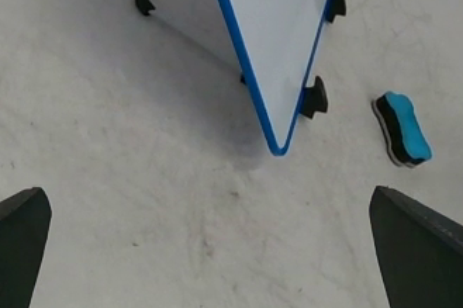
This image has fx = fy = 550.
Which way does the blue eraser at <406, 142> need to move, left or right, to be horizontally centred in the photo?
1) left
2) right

1

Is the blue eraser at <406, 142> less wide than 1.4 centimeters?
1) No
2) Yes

1

